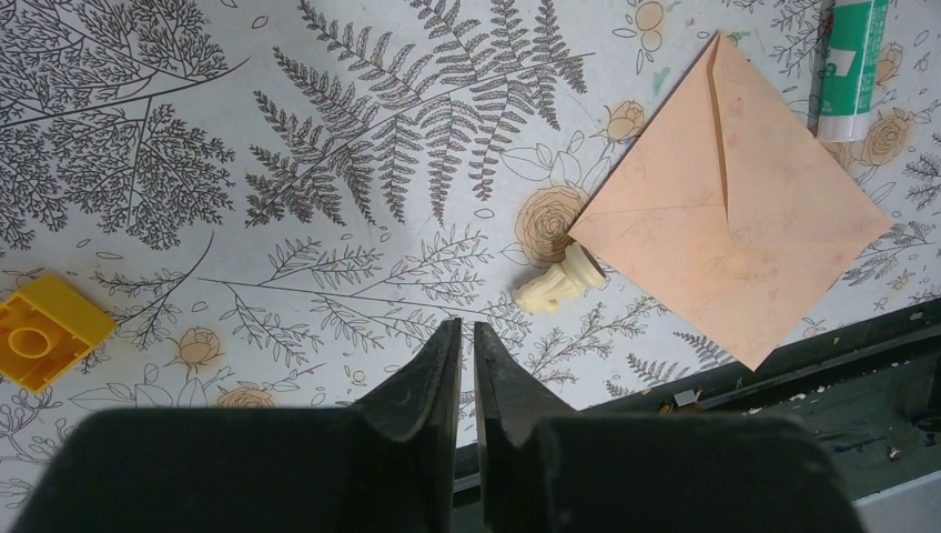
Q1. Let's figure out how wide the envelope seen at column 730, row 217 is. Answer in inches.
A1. 4.4 inches

